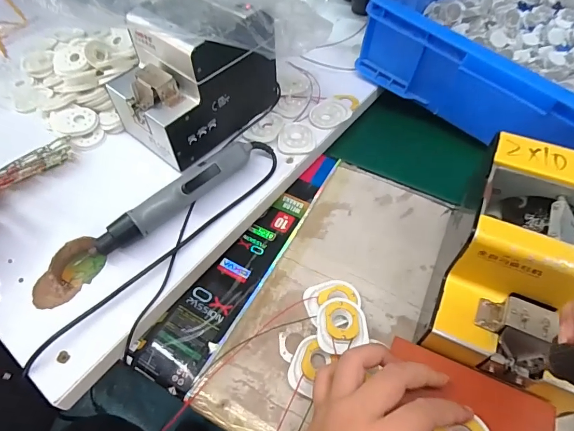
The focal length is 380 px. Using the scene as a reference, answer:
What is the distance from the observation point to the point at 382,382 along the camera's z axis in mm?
299

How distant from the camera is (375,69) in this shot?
571mm

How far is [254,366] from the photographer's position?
384 millimetres

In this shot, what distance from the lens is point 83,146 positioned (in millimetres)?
513

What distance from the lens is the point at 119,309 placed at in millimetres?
381

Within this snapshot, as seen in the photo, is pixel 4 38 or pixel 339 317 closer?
pixel 339 317

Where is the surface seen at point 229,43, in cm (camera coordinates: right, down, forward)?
(-6.3, -18.7, 41.4)

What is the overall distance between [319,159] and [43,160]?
362 millimetres

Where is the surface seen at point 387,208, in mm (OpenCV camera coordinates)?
(125, -9, 487)

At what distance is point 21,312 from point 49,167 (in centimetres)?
19.0

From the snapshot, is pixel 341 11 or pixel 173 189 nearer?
pixel 173 189

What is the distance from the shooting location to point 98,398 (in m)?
1.021

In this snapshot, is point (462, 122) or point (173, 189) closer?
point (173, 189)

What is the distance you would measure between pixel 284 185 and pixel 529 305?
0.957ft

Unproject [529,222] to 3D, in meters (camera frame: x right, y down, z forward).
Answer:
(0.226, 0.006, 0.366)

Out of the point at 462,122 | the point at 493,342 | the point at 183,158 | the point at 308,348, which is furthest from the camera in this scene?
the point at 462,122

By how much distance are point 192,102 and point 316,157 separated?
17.9 cm

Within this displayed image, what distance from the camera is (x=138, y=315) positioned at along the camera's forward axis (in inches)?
15.02

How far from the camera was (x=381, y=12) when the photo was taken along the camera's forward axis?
500 millimetres

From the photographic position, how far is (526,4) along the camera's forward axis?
701 millimetres

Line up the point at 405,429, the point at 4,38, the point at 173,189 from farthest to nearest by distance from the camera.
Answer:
the point at 4,38, the point at 173,189, the point at 405,429

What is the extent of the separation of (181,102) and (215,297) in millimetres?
226

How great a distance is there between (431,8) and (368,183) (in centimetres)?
33.6
